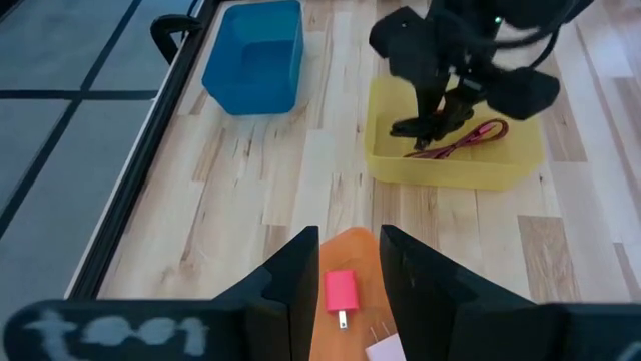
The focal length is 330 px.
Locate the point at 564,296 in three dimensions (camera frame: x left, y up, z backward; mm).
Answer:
(-244, -113, -324)

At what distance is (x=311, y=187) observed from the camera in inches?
16.74

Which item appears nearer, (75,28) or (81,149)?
(81,149)

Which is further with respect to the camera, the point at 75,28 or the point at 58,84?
the point at 75,28

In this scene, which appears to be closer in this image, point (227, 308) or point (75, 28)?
point (227, 308)

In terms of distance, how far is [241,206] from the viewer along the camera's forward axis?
42.5 cm

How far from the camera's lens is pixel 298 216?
407mm

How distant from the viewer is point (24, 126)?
184.9 centimetres

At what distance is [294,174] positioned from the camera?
437mm

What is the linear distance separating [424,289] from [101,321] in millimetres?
59

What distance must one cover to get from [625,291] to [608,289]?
0.01 metres

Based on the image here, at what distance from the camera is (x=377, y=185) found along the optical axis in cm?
41.4

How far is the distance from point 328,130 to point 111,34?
2443mm

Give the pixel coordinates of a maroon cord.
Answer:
[463, 140]

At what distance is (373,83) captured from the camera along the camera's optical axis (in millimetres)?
414

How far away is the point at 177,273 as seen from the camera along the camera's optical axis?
39.2 cm

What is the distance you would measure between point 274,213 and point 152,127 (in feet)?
0.82

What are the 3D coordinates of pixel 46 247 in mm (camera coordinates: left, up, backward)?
(1239, -282, -1438)
